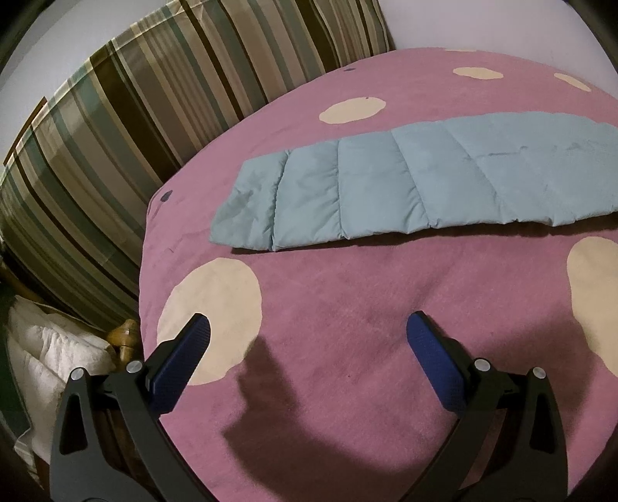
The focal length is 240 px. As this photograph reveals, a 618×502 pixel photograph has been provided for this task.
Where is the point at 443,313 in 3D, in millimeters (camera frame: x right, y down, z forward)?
(64, 30, 99)

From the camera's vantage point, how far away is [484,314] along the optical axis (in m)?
0.089

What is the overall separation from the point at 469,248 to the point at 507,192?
5.0 cm

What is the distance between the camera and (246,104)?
54.4 cm

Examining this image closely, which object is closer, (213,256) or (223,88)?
(213,256)

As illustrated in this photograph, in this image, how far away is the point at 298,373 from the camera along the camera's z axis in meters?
0.107

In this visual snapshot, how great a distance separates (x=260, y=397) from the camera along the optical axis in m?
0.105

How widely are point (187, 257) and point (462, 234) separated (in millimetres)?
228

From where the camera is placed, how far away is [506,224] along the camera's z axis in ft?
0.356

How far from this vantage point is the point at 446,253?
0.116 metres

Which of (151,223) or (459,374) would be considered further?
(151,223)

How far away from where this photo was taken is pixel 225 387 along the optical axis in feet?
0.373

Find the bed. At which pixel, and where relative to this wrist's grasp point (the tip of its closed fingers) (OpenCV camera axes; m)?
(348,309), offset (0.020, -0.005, -0.010)

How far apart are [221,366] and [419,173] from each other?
0.588ft

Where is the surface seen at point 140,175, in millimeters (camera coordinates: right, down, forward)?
(-432, -194, 475)

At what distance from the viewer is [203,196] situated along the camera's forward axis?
0.291 meters

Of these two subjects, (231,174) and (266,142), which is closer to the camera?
(231,174)

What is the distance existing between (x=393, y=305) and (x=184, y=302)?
15.6 cm
